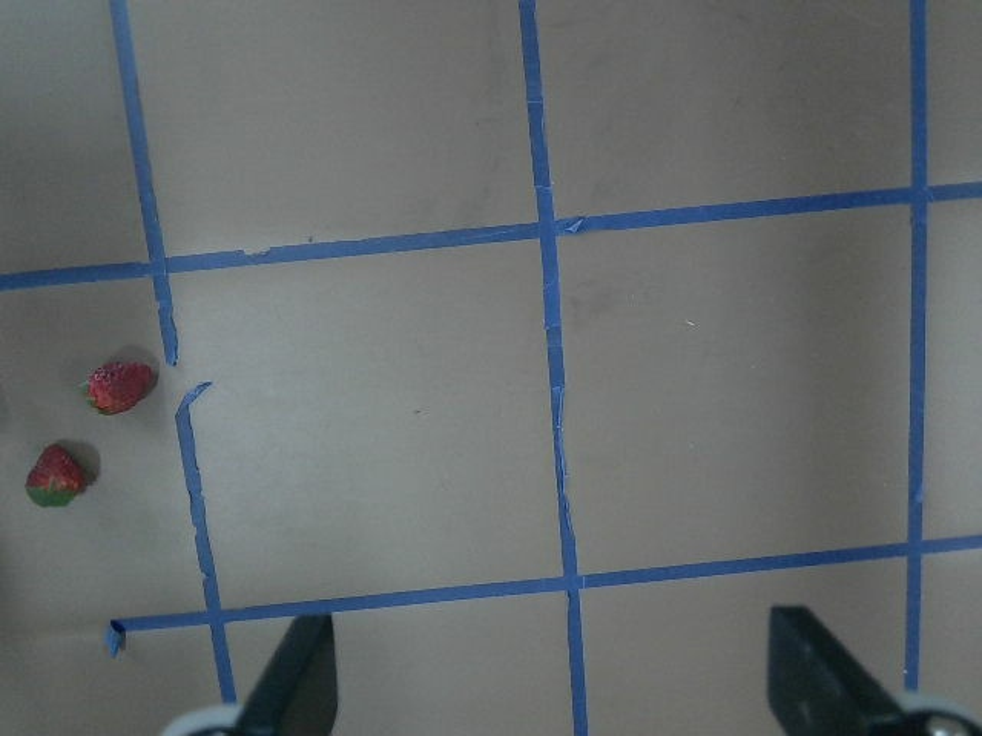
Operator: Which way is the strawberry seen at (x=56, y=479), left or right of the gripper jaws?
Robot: left
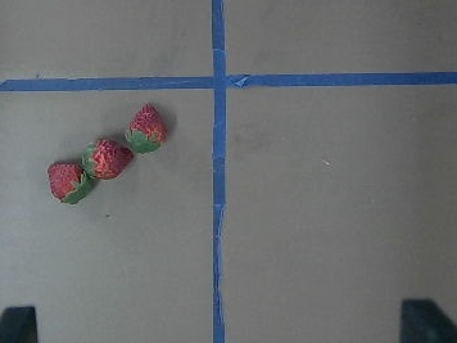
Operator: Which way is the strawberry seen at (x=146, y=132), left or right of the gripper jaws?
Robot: left
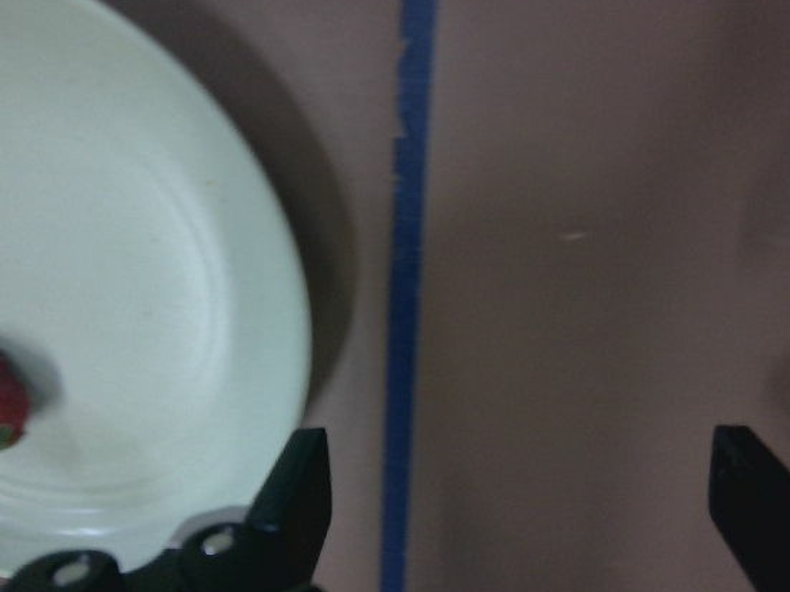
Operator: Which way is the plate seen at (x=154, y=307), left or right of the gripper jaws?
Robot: left
